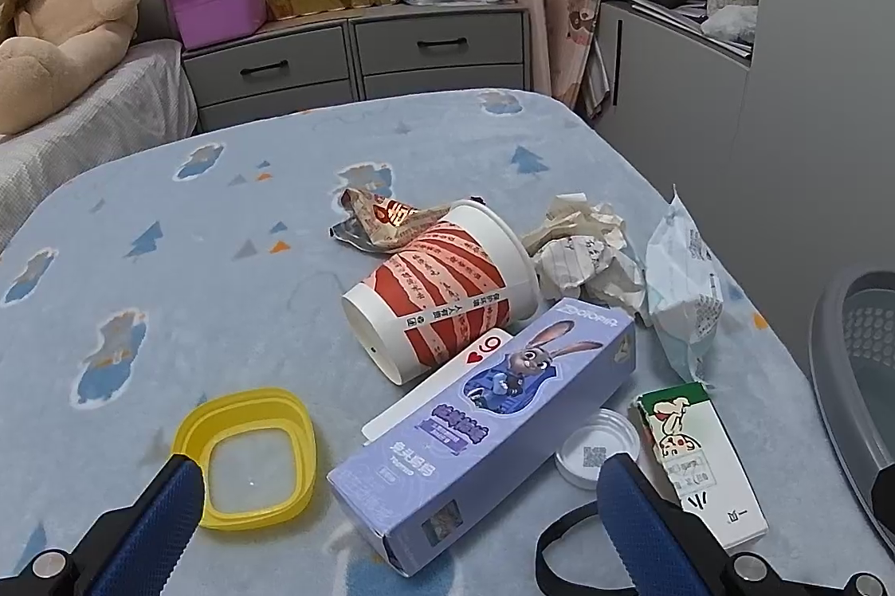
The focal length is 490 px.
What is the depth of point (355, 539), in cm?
19.6
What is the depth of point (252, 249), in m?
0.355
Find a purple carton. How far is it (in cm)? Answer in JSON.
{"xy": [418, 488], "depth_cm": 16.8}
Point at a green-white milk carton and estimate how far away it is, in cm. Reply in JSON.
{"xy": [696, 452], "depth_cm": 17.3}
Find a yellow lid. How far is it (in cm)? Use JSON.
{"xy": [227, 417], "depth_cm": 23.7}
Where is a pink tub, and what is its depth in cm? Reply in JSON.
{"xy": [218, 10], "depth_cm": 98.4}
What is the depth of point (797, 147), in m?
0.512
